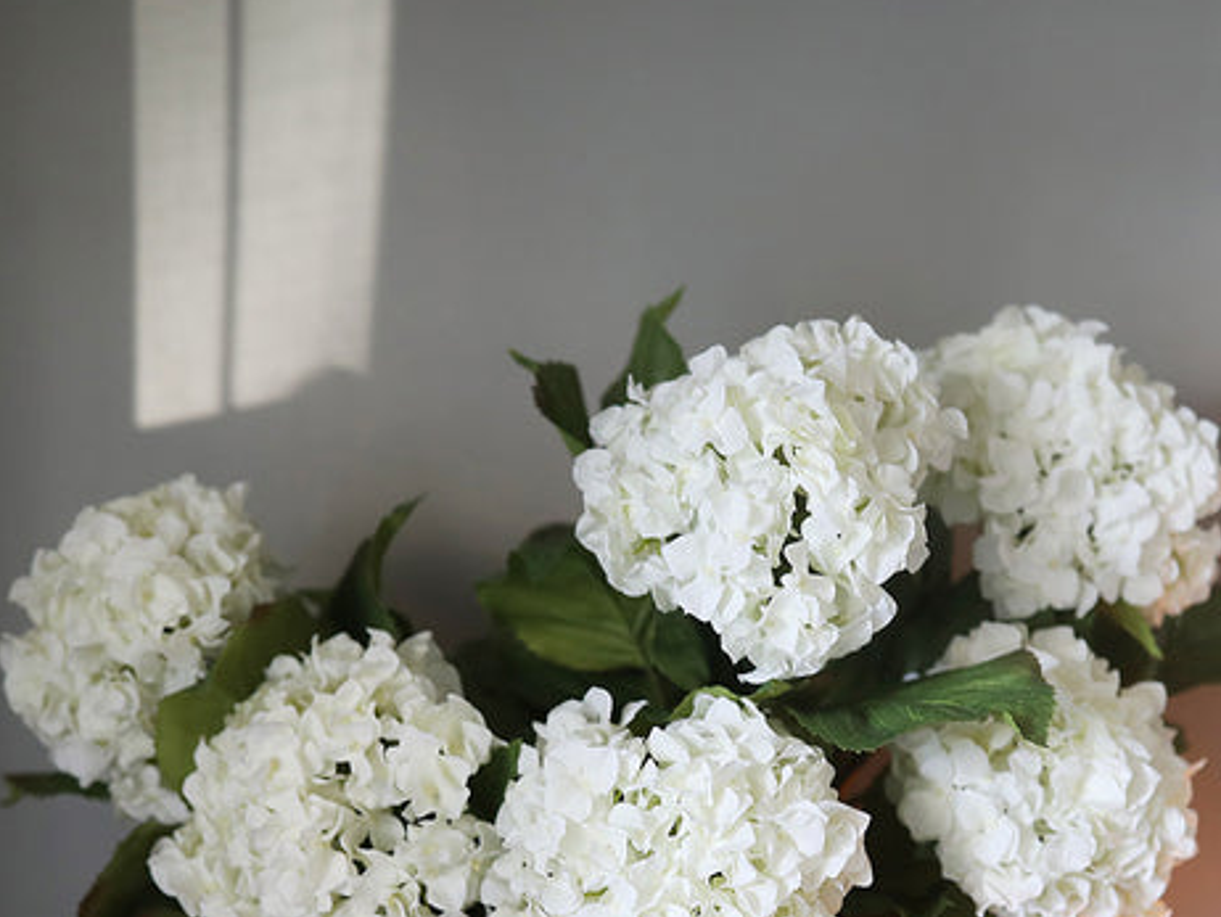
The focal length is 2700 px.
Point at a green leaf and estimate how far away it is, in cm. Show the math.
Position in the image: (936, 704)
Endpoints: (799, 725), (1050, 685)
Apparent span = √((1050 − 799)² + (725 − 685)²) = 254 px
Actual span ≈ 9.5 cm
Depth = focal length × actual span ÷ apparent span = 2700 × 9.5 ÷ 254 = 101.0 cm
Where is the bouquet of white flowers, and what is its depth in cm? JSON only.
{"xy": [677, 709], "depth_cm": 100.8}
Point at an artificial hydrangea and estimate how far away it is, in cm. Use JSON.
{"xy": [336, 828], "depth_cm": 99.7}
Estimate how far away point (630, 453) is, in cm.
101.0
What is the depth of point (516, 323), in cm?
129.9
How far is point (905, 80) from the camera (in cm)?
129.3
